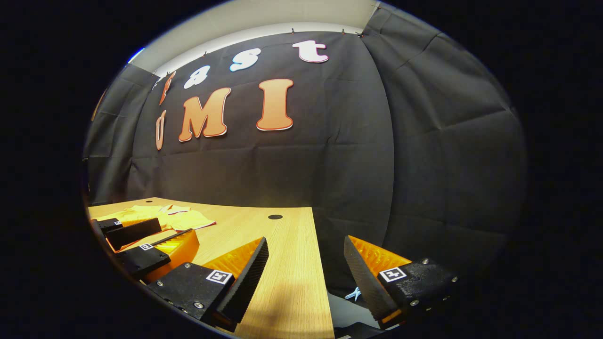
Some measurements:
- the spot at (175,161) distance from viewpoint: 655 millimetres
- the spot at (322,105) distance from viewpoint: 614 millimetres
- the spot at (412,215) distance from viewpoint: 462 millimetres
- the spot at (422,214) distance from viewpoint: 416 millimetres
